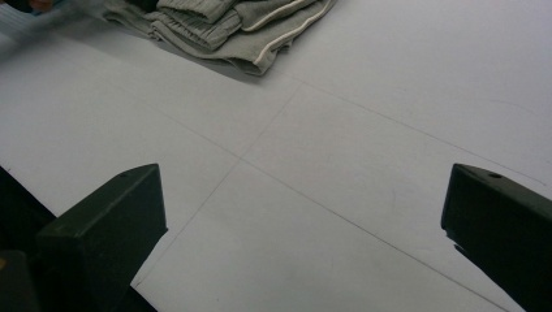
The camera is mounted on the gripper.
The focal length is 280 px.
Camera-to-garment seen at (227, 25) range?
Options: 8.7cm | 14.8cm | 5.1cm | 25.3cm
25.3cm
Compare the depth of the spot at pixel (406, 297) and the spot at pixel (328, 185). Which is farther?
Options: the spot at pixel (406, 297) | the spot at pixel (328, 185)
the spot at pixel (328, 185)
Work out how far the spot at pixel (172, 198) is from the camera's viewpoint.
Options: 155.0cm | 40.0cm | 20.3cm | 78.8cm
20.3cm
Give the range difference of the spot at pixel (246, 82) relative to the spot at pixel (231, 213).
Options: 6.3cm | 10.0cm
6.3cm
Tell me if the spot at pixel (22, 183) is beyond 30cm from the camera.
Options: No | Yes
No
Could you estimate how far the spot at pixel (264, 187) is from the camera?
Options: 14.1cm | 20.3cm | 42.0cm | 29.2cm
20.3cm
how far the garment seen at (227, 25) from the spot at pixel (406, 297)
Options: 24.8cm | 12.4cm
24.8cm
